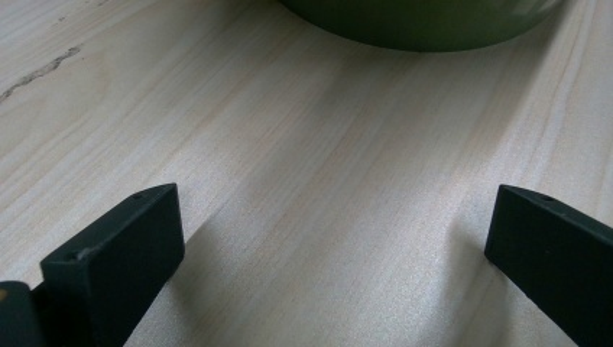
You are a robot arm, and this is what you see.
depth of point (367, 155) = 0.116 meters
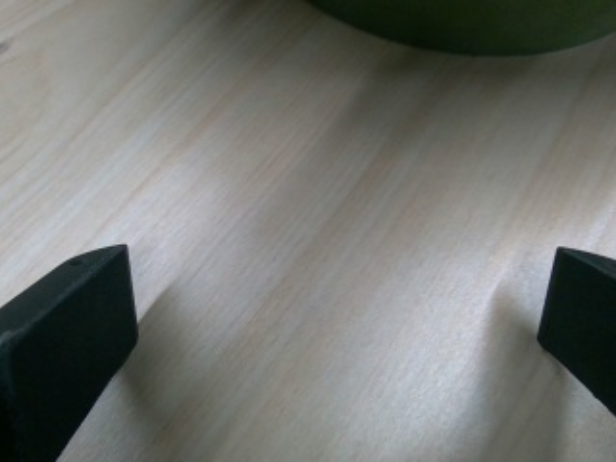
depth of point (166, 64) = 0.133 meters
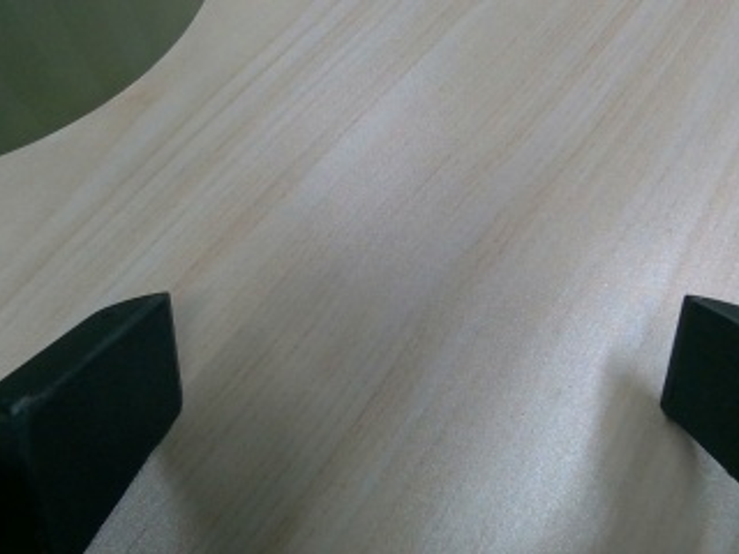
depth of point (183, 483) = 0.093 meters
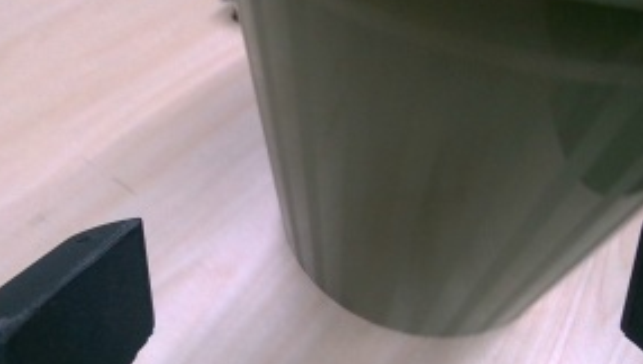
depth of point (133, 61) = 0.366 meters
